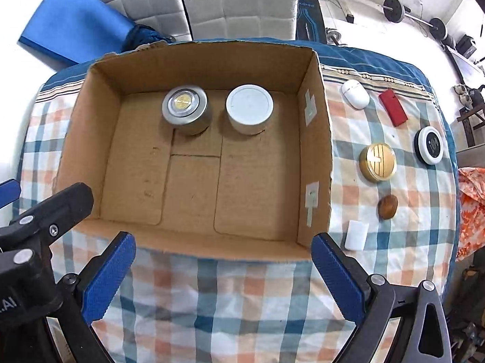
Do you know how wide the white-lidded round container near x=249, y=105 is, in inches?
Something like 2.6 inches.
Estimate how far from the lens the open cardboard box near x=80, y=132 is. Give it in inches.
Maybe 10.3 inches.
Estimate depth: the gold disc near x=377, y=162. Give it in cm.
Estimated at 26.3 centimetres.
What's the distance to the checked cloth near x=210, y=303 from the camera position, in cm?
It's 27.4 centimetres away.
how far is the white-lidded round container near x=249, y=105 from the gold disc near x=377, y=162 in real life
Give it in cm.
Looks like 21.8 centimetres.
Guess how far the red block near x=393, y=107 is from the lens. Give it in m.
Looks like 0.284 metres.
